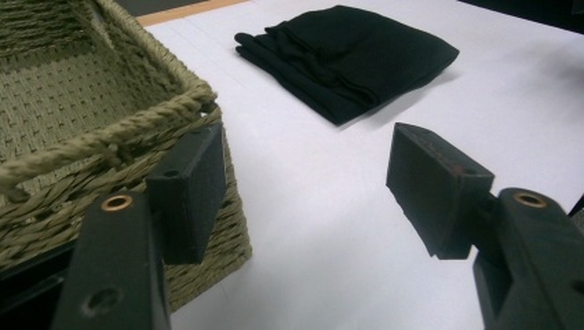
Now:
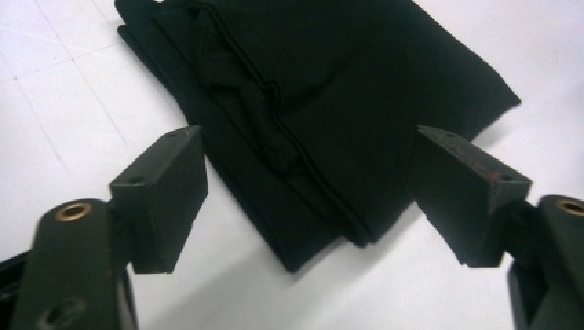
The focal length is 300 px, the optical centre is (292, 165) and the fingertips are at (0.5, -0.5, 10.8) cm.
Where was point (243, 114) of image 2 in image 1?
[305, 67]
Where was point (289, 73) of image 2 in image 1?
[327, 47]
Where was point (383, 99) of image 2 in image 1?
[380, 56]
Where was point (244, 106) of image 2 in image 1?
[305, 63]
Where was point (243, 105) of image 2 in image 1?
[304, 63]
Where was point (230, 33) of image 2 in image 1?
[295, 35]
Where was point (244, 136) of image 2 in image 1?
[307, 75]
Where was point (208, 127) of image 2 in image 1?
[288, 73]
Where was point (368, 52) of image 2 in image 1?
[368, 40]
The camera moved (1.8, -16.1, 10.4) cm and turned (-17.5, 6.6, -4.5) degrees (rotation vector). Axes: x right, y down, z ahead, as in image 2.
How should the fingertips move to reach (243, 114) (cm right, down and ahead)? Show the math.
In image 1: (305, 67)
Lens distortion: small
Without the rotation = (305, 67) rotated by (17.5, -6.6, 4.5) degrees = (282, -50)
Disparity in y = -50 - 114 = -164 px
Pixels from centre = -50 - 165 = -215 px
Depth = (focal length * move down - pixels from centre * move ahead) / disparity = (300 * (-16.1) - (-215) * 10.4) / (-164) = (-4830 - (-2236)) / (-164) = -2594 / (-164) = 15.8 cm
Right of the camera = (x - centre x) * depth / focal length = (243 - 292) * 15.8 / 300 = -2.6 cm
Down from the camera = (y - centre y) * depth / focal length = (114 - 165) * 15.8 / 300 = -2.7 cm
From the fingertips = (right, down, depth) - fingertips = (-2.6, -2.7, 15.8) - (0.5, -0.5, 10.8) = (-3.1, -2.2, 5.0) cm
Between the fingers? no
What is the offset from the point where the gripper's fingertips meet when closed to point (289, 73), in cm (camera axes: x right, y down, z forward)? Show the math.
In image 1: (327, 47)
Lens distortion: small
Without the rotation = (327, 47) rotated by (17.5, -6.6, 4.5) degrees = (310, -73)
Disparity in y = -73 - 73 = -146 px
Pixels from centre = -73 - 165 = -238 px
Depth = (focal length * move down - pixels from centre * move ahead) / disparity = (300 * (-16.1) - (-238) * 10.4) / (-146) = (-4830 - (-2475.2)) / (-146) = -2354.8 / (-146) = 16.1 cm
Right of the camera = (x - centre x) * depth / focal length = (289 - 292) * 16.1 / 300 = -0.2 cm
Down from the camera = (y - centre y) * depth / focal length = (73 - 165) * 16.1 / 300 = -4.9 cm
From the fingertips = (right, down, depth) - fingertips = (-0.2, -4.9, 16.1) - (0.5, -0.5, 10.8) = (-0.7, -4.4, 5.3) cm
Between the fingers? no
